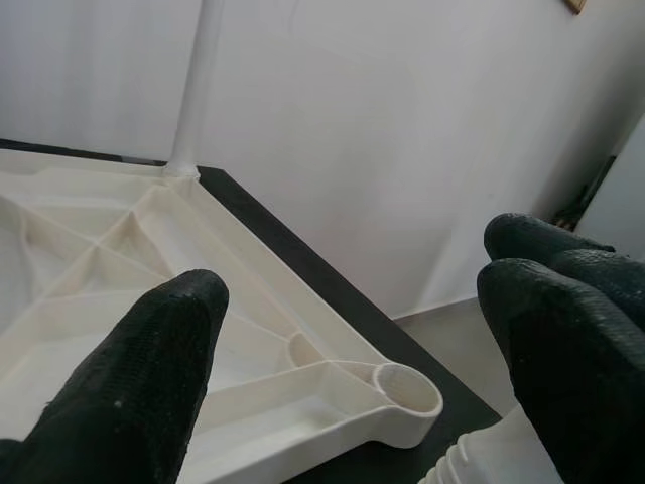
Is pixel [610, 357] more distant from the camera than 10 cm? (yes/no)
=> No.
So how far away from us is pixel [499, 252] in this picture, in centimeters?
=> 14.3 cm or so.
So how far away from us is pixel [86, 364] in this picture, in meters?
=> I'd estimate 0.063 m.
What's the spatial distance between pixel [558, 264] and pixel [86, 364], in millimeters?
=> About 108 mm, straight-line.
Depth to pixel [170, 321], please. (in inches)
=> Depth: 2.9 in.
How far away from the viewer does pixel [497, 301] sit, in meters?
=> Estimated at 0.092 m.
